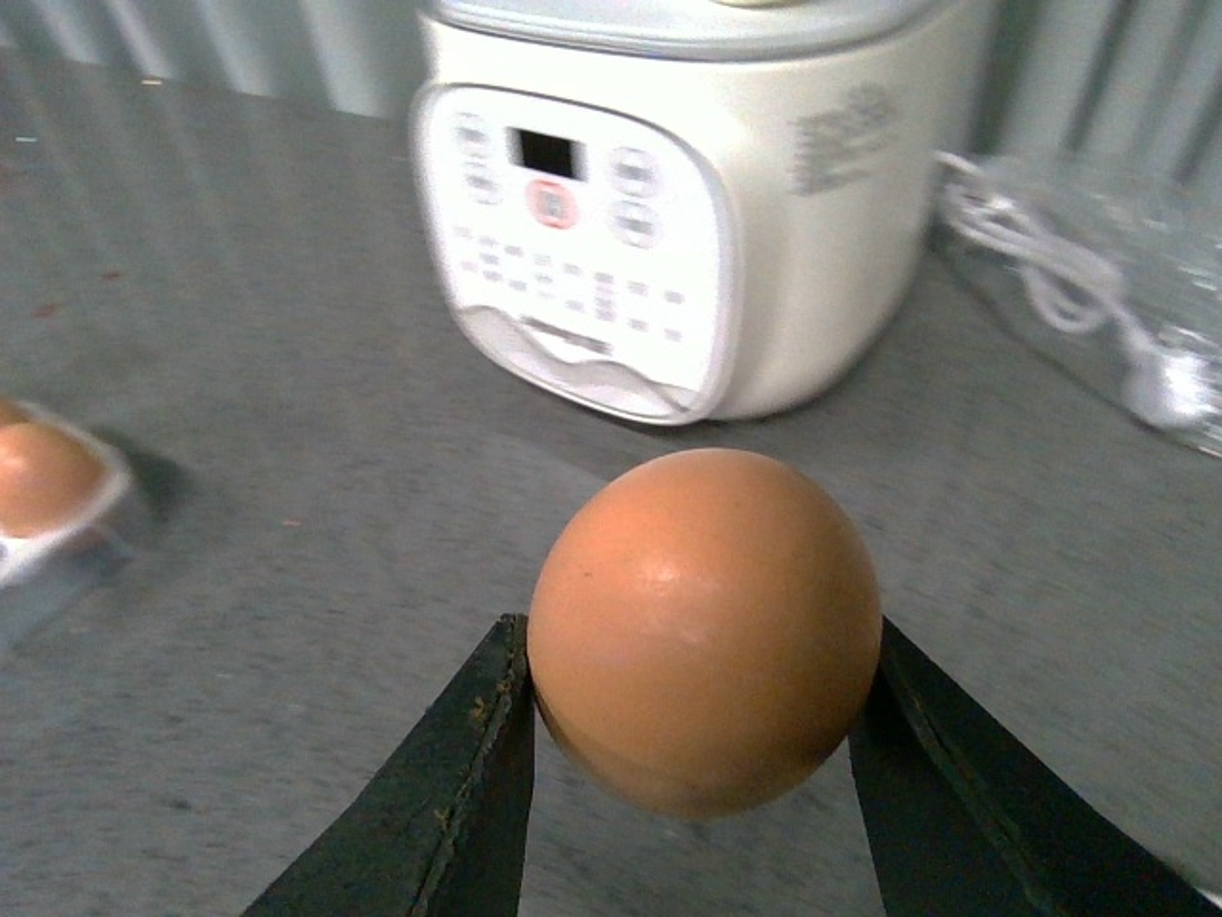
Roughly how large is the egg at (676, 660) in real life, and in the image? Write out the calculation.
Real span ≈ 4.1 cm
Opposite edges: (576, 761), (834, 503)
Span in pixels = √((834 − 576)² + (761 − 503)²) = 365 px
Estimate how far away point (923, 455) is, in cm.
33.6
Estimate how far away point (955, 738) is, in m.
0.074
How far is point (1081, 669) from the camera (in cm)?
25.8
